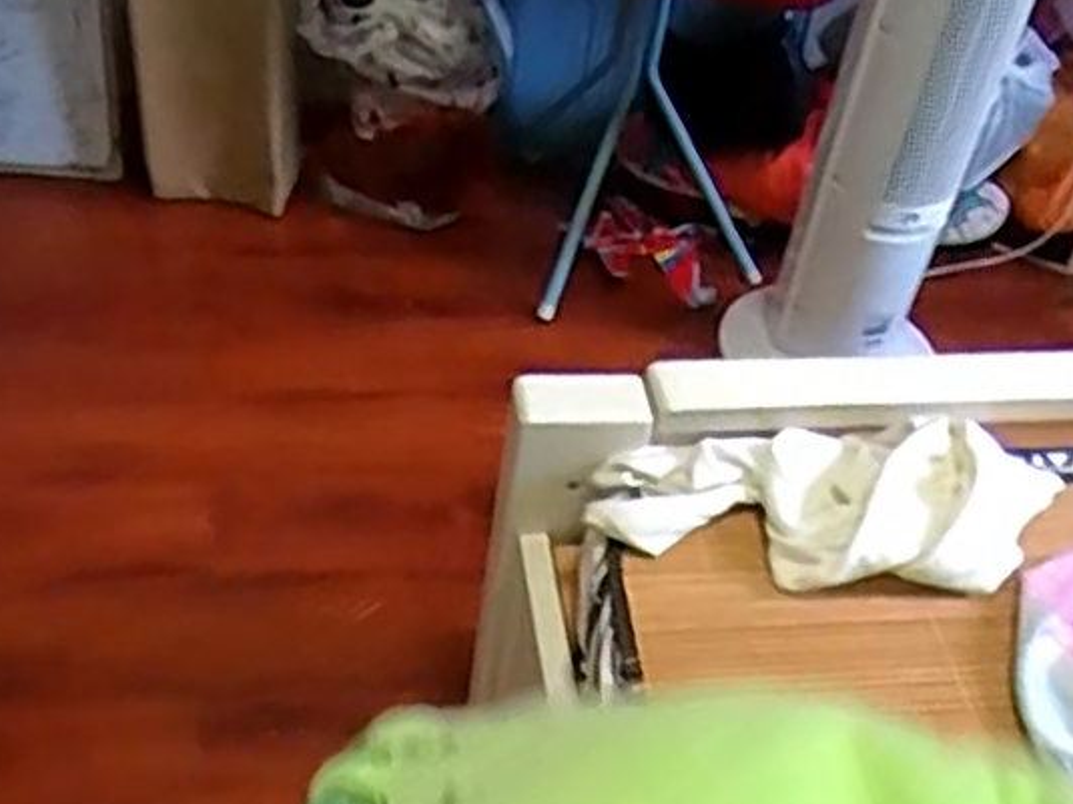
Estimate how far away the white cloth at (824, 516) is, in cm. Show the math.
Edge pixels: (590, 477), (1064, 486)
Physical size: about 32.8 cm
Size in pixels = sqrt((1064 - 590)^2 + (486 - 477)^2) = 474 px
Focal length: about 1220 px
Depth = focal length * physical size / size in pixels = 1220 * 32.8 / 474 = 84.4 cm
